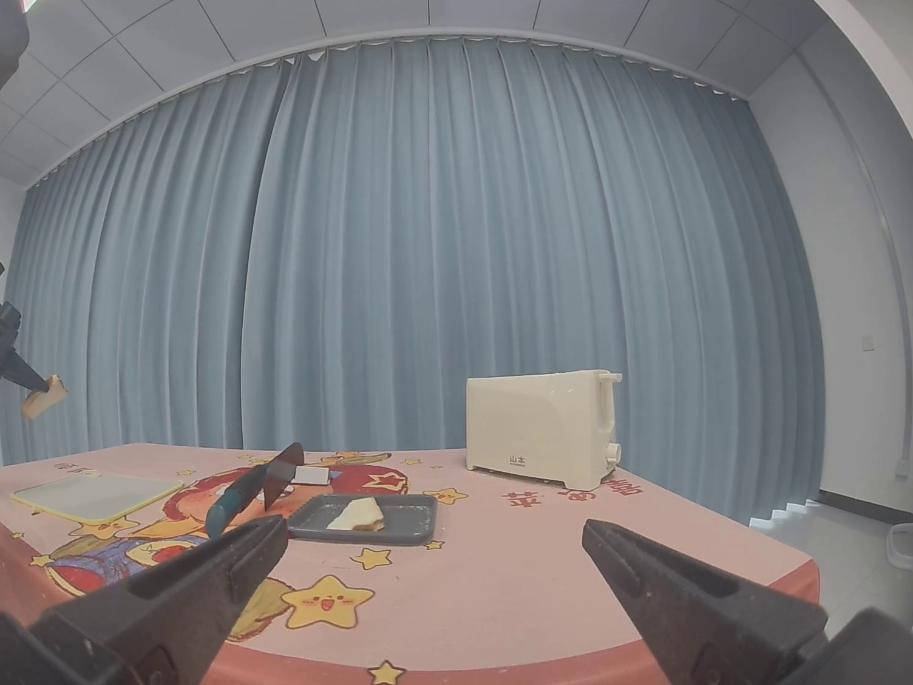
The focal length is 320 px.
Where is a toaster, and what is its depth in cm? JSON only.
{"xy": [549, 427], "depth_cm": 41.9}
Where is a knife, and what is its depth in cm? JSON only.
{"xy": [274, 476], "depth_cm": 36.4}
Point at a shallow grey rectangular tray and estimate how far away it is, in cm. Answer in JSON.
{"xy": [411, 515], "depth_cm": 34.6}
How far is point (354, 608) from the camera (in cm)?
18.3
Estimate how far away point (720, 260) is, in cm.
118.4
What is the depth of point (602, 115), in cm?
125.2
